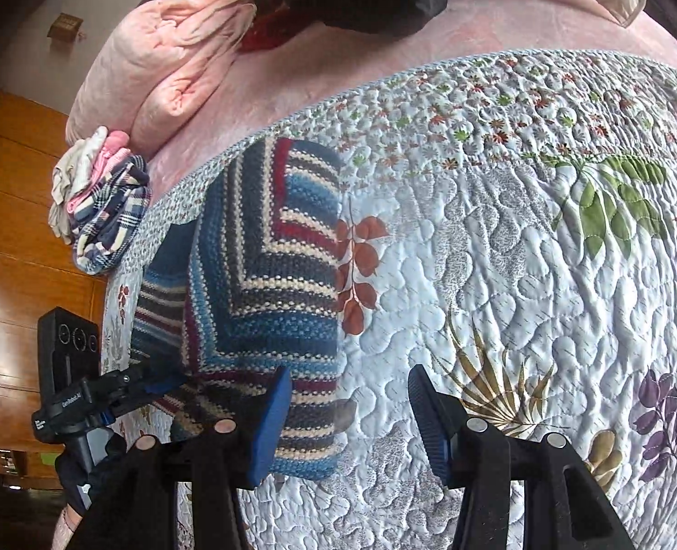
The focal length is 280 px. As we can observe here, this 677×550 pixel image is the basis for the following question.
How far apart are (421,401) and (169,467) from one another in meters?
0.089

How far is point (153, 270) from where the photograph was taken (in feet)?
1.215

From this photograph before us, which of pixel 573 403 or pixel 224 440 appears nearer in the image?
pixel 224 440

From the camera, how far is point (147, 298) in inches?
14.64

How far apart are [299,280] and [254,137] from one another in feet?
0.957

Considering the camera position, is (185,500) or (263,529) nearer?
(263,529)

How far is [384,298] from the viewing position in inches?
7.96

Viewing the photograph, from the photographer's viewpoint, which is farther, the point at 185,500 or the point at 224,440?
the point at 185,500

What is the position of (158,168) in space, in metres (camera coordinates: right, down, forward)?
(-0.489, -0.299, 0.617)

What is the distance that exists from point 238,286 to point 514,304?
0.181m

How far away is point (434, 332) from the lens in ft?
0.585

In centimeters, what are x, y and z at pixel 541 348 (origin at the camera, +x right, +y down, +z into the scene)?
(12.4, 4.2, 13.7)

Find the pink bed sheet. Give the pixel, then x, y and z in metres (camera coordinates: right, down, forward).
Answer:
(239, 137), at (-0.161, -0.225, 0.401)

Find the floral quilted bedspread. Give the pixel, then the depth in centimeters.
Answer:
[533,260], 15.0 centimeters

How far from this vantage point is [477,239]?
0.175m

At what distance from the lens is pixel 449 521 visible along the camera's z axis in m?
0.131

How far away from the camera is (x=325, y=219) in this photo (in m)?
0.203

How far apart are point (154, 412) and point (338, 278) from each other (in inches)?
15.42

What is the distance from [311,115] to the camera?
31.4cm

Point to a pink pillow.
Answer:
(174, 59)
